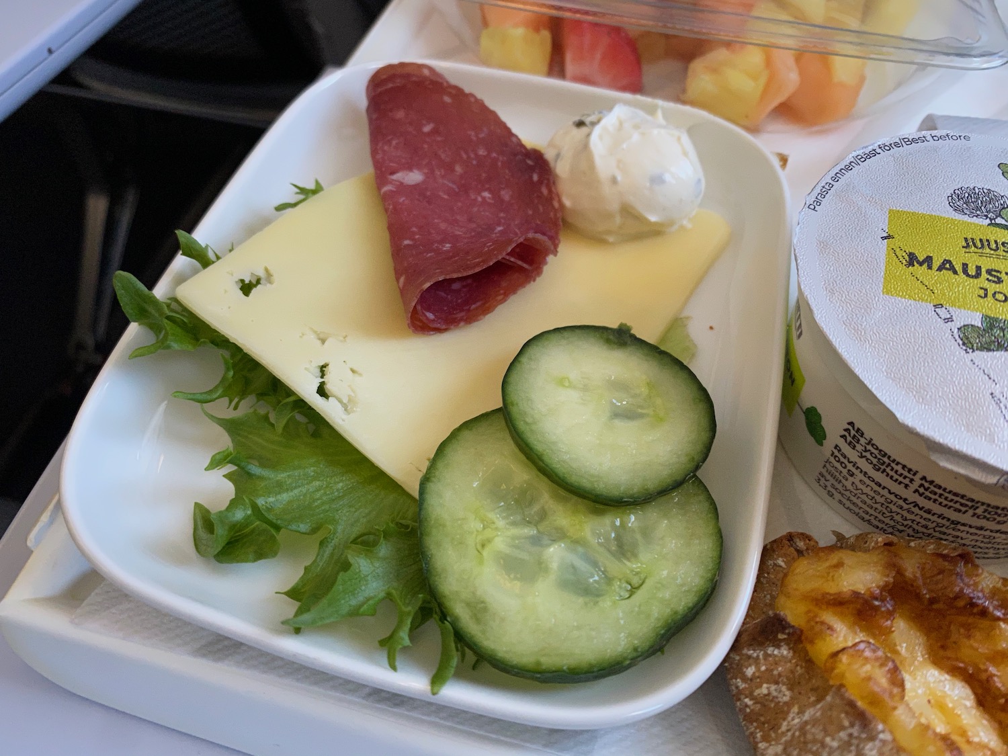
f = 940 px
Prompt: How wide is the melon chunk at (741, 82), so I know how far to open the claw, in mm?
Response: Approximately 26mm.

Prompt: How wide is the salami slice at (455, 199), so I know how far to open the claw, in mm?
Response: Approximately 34mm.

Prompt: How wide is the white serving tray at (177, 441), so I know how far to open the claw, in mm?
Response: Approximately 128mm.

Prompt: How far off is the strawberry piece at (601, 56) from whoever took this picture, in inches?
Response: The camera is 8.9in from the strawberry piece at (601, 56).

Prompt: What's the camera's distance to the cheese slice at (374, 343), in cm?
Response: Its depth is about 17.4cm.

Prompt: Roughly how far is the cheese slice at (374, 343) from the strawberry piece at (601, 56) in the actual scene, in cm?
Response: approx 9.9cm

